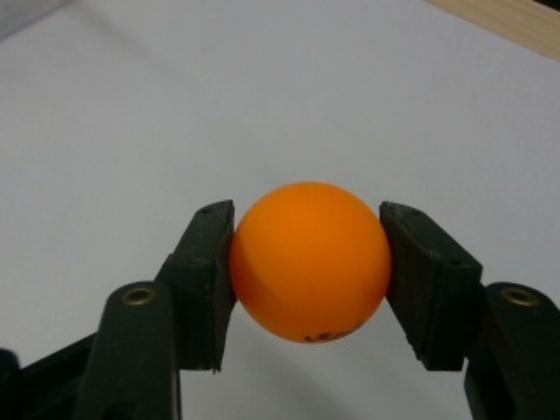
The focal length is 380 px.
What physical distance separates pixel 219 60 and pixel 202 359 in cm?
21.4

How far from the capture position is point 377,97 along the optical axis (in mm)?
234

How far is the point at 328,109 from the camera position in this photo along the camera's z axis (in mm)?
228

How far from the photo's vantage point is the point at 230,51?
0.25m

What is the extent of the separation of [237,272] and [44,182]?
0.17 m

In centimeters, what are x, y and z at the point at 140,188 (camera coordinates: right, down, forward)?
(-7.3, -1.2, 20.0)

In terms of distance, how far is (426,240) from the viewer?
79 mm

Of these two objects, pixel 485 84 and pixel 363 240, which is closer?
pixel 363 240

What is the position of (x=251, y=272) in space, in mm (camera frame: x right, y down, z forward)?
(-6, 13, 81)

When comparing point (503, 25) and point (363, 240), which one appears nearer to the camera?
point (363, 240)

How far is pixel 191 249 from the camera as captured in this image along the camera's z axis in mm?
77

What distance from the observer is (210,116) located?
0.732ft

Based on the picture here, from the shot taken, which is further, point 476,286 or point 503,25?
point 503,25

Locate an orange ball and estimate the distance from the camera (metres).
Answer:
[308, 261], 0.077 metres

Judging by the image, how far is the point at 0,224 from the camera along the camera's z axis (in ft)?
0.62

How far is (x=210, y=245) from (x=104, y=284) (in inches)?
4.76

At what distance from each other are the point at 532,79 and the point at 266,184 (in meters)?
0.18

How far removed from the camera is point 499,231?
192mm
